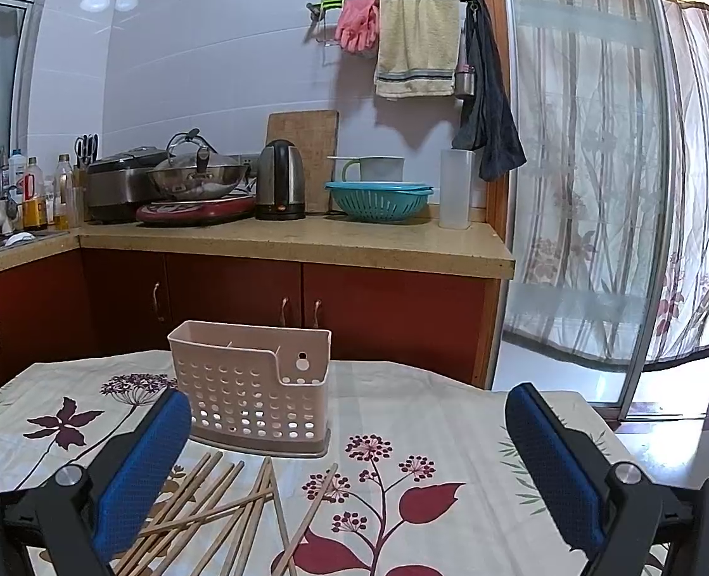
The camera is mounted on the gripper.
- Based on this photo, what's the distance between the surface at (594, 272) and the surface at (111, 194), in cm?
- 175.8 centimetres
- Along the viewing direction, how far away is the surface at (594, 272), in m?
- 1.314 metres
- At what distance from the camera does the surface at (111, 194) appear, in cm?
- 105.4 centimetres
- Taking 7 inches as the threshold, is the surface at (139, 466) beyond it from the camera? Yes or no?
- No
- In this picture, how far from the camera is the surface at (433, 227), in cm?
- 99.9 centimetres
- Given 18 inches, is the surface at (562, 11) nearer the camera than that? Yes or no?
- No
